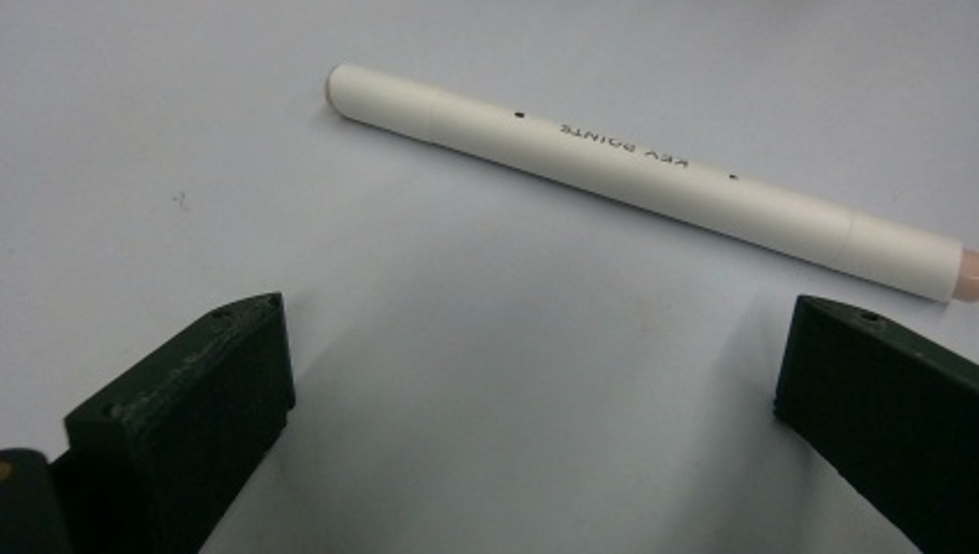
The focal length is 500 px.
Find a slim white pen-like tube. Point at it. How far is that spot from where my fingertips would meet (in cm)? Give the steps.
Where the fingertips would meet: at (532, 310), depth ≈ 11.4 cm
Slim white pen-like tube: at (869, 248), depth ≈ 10.3 cm
Forward = object depth − fingertip depth = 10.3 − 11.4 = -1.1 cm
Right of the fingertips ≈ 6.9 cm
Down from the fingertips ≈ -1.4 cm
Total distance = √(forward² + right² + down²) = √((-1.1)² + 6.9² + (-1.4)²) = 7.1 cm
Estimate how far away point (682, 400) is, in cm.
9.9
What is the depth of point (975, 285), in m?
0.099
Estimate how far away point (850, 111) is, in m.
0.132
